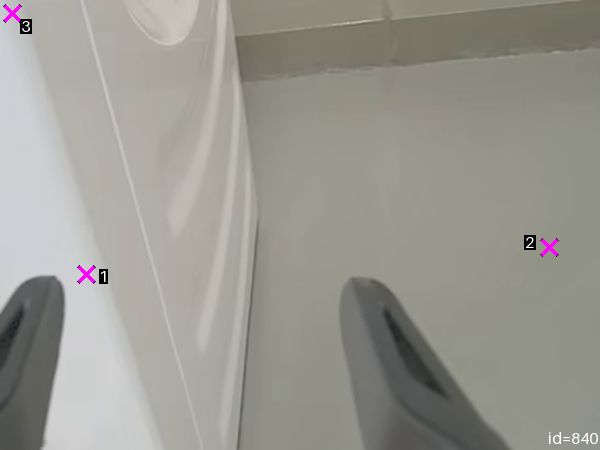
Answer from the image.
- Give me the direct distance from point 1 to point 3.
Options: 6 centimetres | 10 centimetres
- 10 centimetres
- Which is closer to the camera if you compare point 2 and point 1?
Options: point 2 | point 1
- point 1
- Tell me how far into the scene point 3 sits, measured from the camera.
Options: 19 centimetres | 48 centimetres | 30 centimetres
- 19 centimetres
